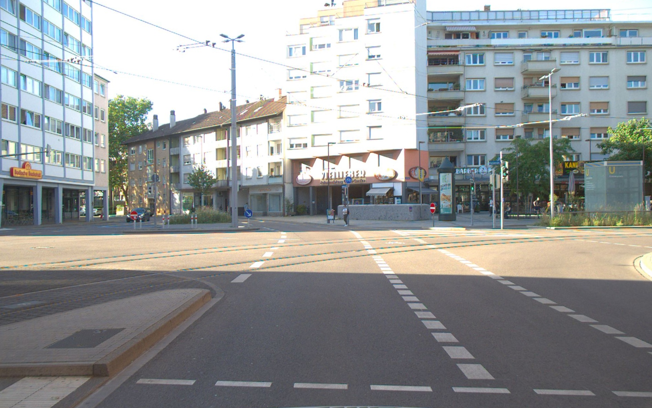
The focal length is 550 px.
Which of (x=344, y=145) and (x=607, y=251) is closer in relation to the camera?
(x=607, y=251)

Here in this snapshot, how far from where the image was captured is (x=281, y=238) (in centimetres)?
2479

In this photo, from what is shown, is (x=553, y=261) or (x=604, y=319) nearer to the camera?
(x=604, y=319)

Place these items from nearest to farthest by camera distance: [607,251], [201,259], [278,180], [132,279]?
[132,279]
[201,259]
[607,251]
[278,180]

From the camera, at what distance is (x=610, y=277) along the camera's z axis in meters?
12.0

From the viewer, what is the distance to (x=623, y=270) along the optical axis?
13118mm

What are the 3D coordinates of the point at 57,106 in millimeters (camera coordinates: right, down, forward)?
(-25381, -8812, 52624)

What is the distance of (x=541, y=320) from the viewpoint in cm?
760

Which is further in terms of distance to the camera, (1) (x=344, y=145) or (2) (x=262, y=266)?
(1) (x=344, y=145)

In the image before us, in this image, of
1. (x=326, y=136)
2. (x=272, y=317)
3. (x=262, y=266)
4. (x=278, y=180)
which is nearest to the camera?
(x=272, y=317)

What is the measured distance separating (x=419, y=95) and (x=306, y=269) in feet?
168

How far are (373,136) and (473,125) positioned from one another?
1207cm

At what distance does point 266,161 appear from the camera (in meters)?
74.2

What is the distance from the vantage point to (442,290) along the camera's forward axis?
1010 cm

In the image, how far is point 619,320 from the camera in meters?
7.68

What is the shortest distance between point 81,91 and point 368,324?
5813 centimetres

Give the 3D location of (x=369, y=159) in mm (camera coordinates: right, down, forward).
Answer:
(4900, -4781, 62881)

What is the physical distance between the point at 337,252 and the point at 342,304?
891 centimetres

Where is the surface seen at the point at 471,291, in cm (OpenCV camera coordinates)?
(264, 152, 1006)

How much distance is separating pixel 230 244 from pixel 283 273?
10010 millimetres

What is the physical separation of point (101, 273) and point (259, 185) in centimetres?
6170

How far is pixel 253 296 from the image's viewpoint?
929cm

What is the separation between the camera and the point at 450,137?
64.9 metres
